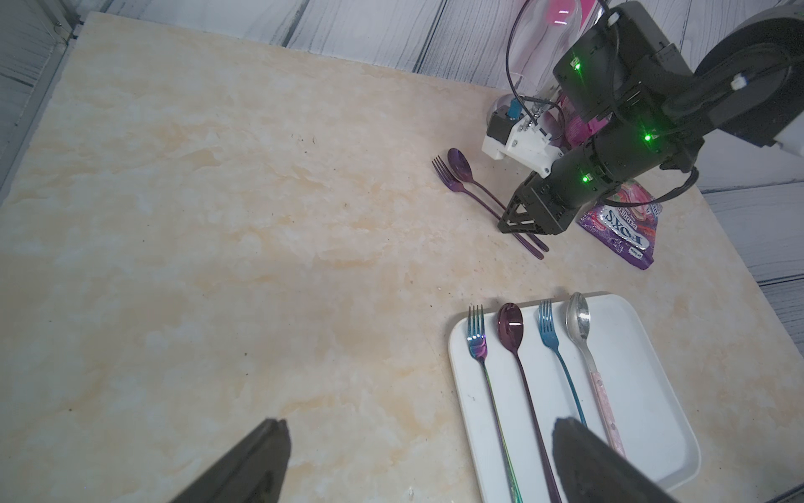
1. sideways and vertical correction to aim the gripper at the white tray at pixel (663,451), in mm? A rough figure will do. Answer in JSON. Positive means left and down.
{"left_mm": -304, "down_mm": 253}
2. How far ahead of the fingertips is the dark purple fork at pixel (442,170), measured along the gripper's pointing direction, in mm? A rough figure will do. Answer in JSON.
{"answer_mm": 363}
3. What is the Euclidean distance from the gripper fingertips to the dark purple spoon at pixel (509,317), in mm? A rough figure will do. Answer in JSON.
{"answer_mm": 263}
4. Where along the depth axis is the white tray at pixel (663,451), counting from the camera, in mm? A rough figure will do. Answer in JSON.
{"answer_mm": 333}
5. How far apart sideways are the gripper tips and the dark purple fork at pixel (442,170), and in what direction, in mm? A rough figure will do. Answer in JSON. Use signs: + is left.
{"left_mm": -52}
